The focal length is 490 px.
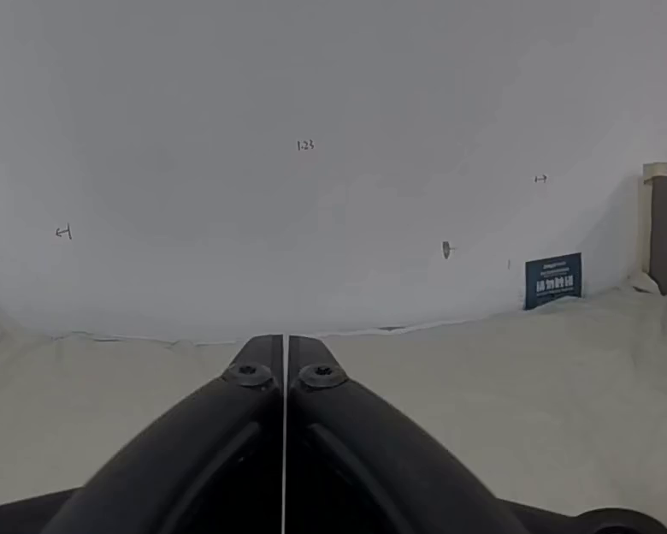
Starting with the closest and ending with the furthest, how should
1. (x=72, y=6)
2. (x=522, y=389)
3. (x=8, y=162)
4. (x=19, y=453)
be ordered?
(x=19, y=453) → (x=522, y=389) → (x=72, y=6) → (x=8, y=162)

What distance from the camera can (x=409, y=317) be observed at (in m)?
1.268

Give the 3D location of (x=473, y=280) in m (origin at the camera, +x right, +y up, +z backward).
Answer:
(0.363, -0.046, -1.259)

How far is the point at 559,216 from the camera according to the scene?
1240mm

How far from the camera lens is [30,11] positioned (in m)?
0.993

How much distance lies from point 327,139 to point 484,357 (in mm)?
616

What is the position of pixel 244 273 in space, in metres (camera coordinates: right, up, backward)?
(-0.220, -0.020, -1.206)

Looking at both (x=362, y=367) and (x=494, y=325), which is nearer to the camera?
(x=362, y=367)

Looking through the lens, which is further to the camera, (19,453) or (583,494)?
(19,453)

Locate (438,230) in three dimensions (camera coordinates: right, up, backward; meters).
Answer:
(0.264, 0.085, -1.219)

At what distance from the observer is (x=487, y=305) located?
128.0 cm

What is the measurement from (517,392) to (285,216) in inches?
26.14

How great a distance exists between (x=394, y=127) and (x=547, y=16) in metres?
0.533

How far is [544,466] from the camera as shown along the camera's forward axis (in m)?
0.632

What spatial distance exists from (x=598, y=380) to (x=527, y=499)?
337mm

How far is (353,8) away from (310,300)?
73.5cm

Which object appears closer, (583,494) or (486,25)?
(583,494)

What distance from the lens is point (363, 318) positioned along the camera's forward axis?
125.8 cm

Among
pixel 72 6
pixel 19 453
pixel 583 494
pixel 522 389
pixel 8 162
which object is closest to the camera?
pixel 583 494

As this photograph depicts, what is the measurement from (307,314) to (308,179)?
342 millimetres

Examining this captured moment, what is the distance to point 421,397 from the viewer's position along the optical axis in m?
0.867

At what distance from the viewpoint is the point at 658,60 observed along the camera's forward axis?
115.7 cm

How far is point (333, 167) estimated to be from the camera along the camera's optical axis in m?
1.159
